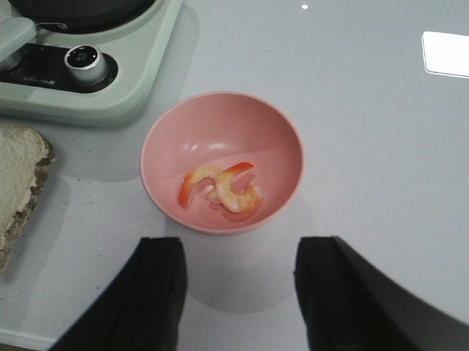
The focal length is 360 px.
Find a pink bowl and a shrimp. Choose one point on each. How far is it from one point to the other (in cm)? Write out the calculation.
Pink bowl: pixel (223, 128), depth ≈ 34.1 cm
Shrimp: pixel (202, 172), depth ≈ 33.7 cm
Offset in the image plane ≈ 4.6 cm
Depth offset = 34.1 − 33.7 = 0.4 cm
Total distance = √(offset in the image plane² + depth offset²) = √(4.6² + 0.4²) = 4.6 cm
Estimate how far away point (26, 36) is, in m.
0.311
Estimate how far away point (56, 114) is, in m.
0.332
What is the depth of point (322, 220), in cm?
32.8
